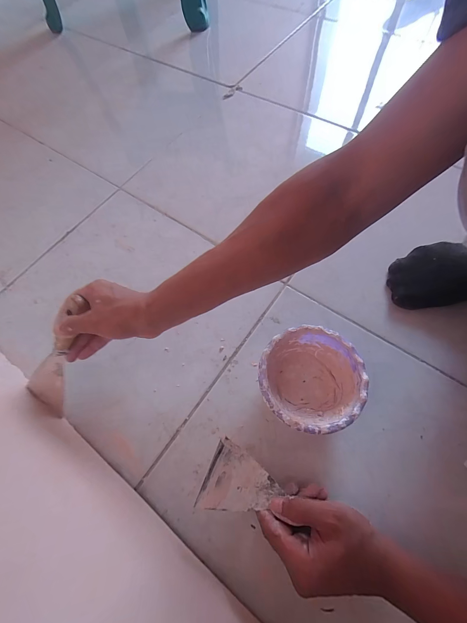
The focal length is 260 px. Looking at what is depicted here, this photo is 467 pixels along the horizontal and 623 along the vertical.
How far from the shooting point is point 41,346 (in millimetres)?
420

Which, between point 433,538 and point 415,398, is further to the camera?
point 415,398

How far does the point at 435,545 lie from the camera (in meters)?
0.286

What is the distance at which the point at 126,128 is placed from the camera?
24.76 inches

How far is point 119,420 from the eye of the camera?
36.8 cm

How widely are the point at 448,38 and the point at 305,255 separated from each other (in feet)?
0.556

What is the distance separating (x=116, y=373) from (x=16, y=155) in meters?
0.587

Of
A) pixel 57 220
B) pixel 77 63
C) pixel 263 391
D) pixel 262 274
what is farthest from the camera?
pixel 77 63

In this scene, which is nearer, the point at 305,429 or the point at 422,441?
the point at 305,429

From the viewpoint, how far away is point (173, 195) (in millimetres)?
522

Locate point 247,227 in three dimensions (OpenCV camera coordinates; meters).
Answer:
(0.014, -0.088, 0.274)

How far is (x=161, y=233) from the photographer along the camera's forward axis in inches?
19.41

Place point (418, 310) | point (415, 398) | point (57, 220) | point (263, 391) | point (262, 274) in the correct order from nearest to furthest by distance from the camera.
point (262, 274) → point (263, 391) → point (415, 398) → point (418, 310) → point (57, 220)

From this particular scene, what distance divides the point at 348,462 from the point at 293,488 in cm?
8.0

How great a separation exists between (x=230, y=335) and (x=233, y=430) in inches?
5.30

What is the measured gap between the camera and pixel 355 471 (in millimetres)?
323

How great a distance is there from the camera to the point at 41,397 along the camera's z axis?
14.57 inches

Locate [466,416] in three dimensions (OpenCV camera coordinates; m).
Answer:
(0.306, 0.137, 0.344)

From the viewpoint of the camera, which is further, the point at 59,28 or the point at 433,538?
the point at 59,28

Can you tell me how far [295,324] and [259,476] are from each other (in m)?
0.213

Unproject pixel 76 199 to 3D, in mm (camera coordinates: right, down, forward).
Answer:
(-325, -231, 542)

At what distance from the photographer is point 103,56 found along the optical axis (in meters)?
0.769

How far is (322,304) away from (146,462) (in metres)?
0.340
